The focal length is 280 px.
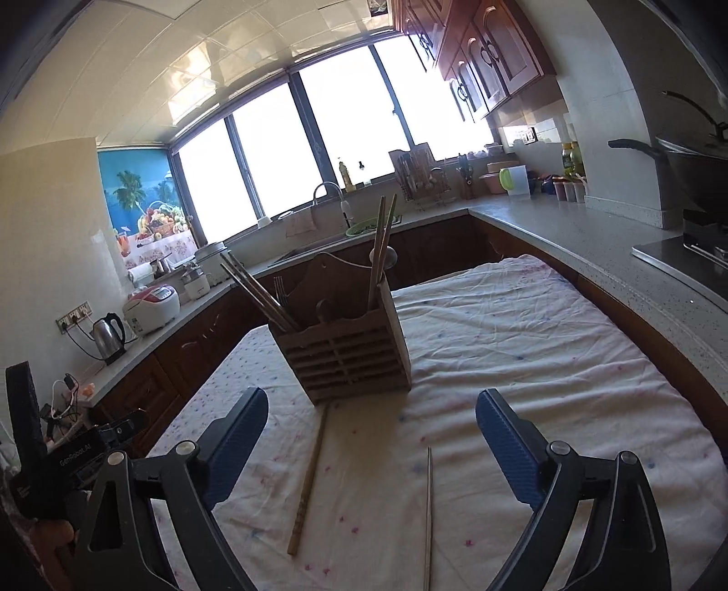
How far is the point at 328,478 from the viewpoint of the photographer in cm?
24.9

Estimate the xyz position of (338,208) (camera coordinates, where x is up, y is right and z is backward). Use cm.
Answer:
(70.6, -21.4, -181.5)

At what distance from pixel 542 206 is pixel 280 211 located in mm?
1885

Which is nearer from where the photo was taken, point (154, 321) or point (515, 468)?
point (515, 468)

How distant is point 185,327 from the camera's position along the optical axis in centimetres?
115.6

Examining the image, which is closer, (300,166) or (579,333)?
(579,333)

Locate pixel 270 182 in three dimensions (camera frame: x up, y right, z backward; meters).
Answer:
(1.041, -0.796, -1.983)

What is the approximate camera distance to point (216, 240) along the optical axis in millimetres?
2213

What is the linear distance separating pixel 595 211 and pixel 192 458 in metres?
0.964

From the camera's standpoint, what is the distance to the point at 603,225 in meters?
0.481

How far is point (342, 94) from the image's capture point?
1.632 metres

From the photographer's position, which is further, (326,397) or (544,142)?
(544,142)

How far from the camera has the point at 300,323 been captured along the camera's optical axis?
1.226ft

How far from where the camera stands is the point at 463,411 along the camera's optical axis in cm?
27.7

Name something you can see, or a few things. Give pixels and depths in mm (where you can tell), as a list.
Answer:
- thin metal chopstick [428,513]: 183 mm
- wok [695,167]

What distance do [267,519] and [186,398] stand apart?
114.3cm

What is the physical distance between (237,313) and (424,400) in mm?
1536

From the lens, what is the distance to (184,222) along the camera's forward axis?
2.009 meters
